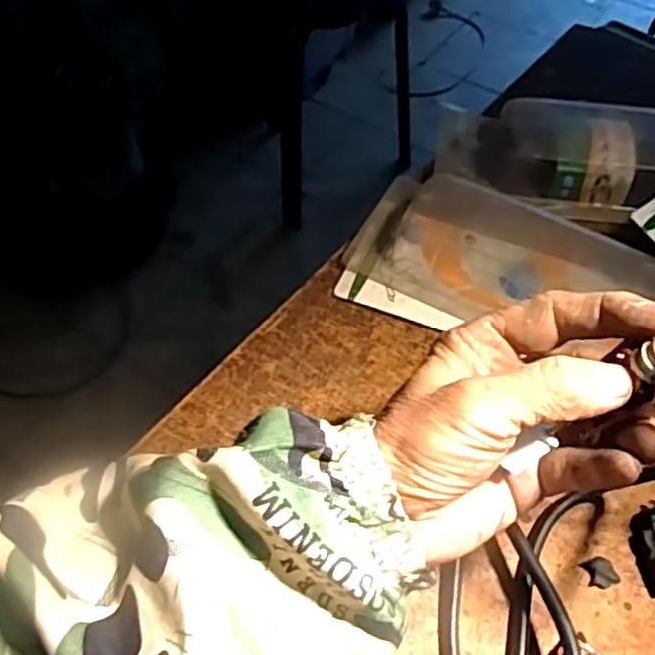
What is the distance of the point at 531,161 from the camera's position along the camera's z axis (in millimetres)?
482

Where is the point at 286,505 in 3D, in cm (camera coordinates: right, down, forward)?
(-1.5, 6.6, 24.5)

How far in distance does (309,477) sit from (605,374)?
11.7 centimetres

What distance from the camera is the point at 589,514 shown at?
35.7cm

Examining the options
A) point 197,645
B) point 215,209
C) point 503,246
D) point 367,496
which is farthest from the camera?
point 215,209

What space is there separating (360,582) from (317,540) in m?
0.023

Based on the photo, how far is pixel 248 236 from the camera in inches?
61.83

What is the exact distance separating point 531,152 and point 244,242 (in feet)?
3.660

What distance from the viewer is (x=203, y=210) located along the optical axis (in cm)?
171.7

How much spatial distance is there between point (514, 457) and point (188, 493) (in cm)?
13.1

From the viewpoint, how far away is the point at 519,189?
1.628ft

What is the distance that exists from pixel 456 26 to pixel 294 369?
2.035 m

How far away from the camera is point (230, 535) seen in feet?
0.849

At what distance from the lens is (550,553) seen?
34.1cm

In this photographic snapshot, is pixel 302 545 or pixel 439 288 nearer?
pixel 302 545

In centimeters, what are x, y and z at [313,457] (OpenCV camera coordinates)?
(-0.5, 5.2, 26.4)

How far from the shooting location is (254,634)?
0.786 ft

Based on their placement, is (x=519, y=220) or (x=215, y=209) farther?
(x=215, y=209)

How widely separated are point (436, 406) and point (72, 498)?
17.3 centimetres

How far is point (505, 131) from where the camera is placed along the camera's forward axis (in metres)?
0.485

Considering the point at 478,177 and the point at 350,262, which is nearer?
the point at 350,262

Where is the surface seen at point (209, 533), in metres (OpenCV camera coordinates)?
(-0.045, 0.080, 0.257)

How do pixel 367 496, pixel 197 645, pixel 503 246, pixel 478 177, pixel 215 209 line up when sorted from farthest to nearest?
1. pixel 215 209
2. pixel 478 177
3. pixel 503 246
4. pixel 367 496
5. pixel 197 645
